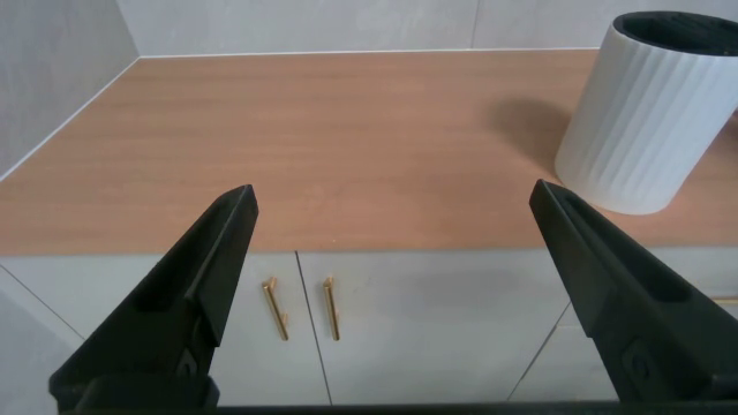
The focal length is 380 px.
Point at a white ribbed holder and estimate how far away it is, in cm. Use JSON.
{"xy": [660, 97], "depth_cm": 37.6}
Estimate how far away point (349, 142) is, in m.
0.60
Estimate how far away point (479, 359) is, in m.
0.72
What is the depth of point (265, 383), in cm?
81.1
